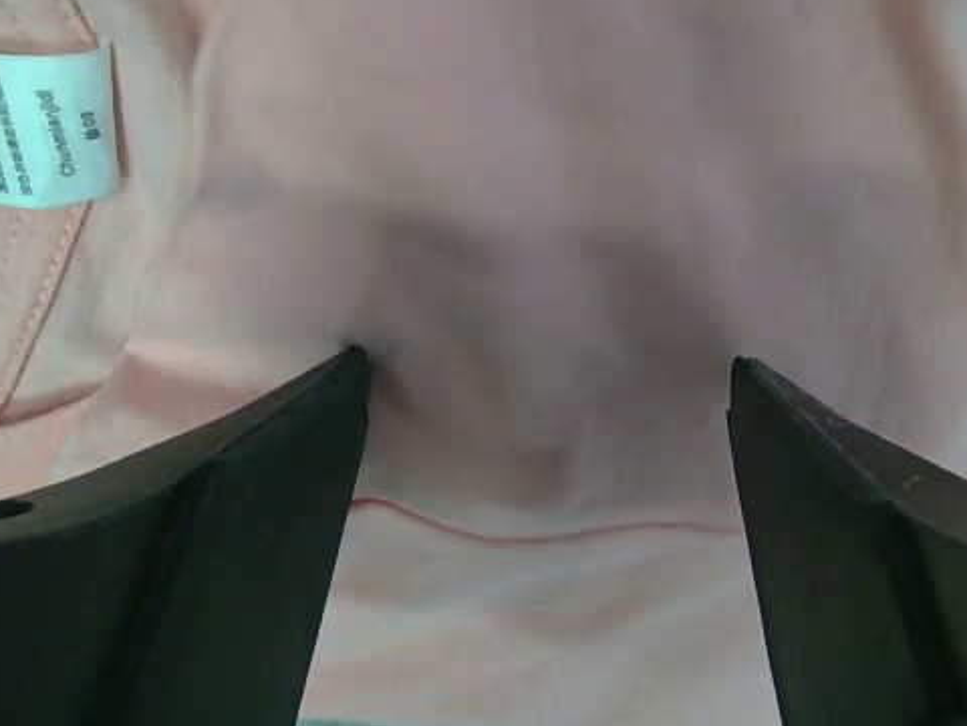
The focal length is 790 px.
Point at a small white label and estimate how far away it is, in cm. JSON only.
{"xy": [23, 122], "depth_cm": 12.3}
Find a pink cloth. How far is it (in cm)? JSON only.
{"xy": [565, 101], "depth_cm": 12.9}
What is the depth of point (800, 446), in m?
0.10
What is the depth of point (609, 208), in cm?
13.6
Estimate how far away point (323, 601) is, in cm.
12.6
